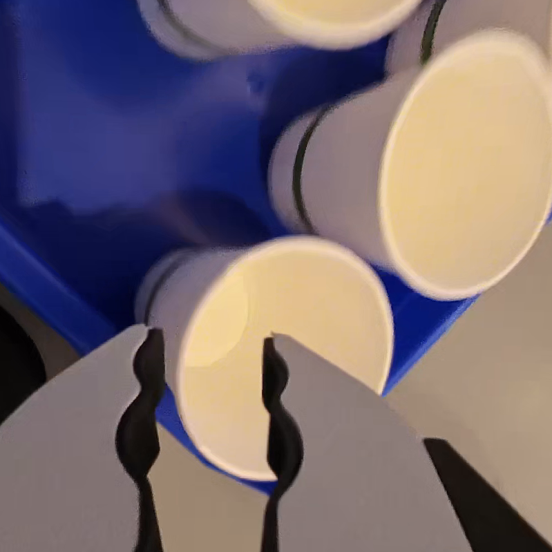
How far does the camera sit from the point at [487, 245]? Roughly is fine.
Approximately 24 cm
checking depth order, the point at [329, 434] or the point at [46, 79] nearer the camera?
The point at [329, 434]
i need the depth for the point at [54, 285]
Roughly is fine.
Approximately 21 cm
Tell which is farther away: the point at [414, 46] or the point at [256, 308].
The point at [414, 46]
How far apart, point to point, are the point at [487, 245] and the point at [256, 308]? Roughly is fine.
Approximately 10 cm
